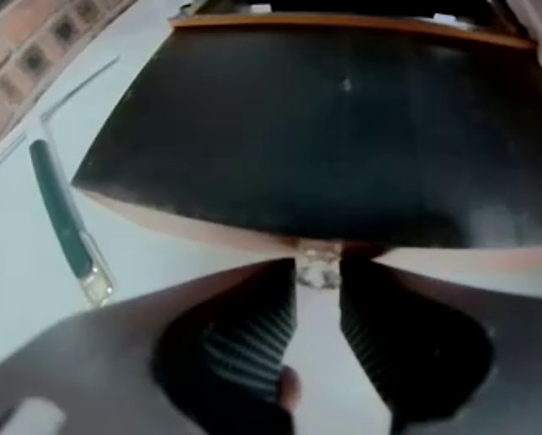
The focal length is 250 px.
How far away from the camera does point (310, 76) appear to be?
4.20 inches

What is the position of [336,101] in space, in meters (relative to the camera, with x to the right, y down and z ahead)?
(0.030, -0.052, 0.101)

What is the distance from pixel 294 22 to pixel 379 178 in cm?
10.9

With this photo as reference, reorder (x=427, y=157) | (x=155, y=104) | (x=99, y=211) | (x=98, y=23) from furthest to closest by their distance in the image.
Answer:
(x=98, y=23) > (x=99, y=211) > (x=155, y=104) > (x=427, y=157)

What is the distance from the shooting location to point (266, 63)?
11.3 cm

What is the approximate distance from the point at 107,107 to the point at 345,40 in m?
0.24

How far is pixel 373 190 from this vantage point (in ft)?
0.30

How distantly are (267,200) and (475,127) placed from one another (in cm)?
10.0

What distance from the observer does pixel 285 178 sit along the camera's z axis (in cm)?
9.9

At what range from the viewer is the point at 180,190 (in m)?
0.11

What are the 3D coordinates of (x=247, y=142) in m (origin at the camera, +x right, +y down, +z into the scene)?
(-0.010, -0.032, 0.105)

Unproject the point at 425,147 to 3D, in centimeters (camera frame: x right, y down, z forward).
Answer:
(6.6, -2.7, 9.0)

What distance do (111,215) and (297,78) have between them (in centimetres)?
16.5

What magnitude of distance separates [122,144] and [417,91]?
15.0 cm

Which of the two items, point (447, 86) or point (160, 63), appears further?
point (160, 63)

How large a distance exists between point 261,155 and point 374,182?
0.05m

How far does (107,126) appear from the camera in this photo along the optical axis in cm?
11.9

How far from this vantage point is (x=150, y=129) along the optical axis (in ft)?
0.38

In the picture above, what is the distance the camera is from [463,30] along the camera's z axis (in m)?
0.09

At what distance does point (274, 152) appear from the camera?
10.2 centimetres

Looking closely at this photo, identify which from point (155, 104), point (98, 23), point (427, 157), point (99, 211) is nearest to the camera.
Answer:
point (427, 157)

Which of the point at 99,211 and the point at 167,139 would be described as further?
the point at 99,211

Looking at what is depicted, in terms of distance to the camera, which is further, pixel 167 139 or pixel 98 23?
pixel 98 23
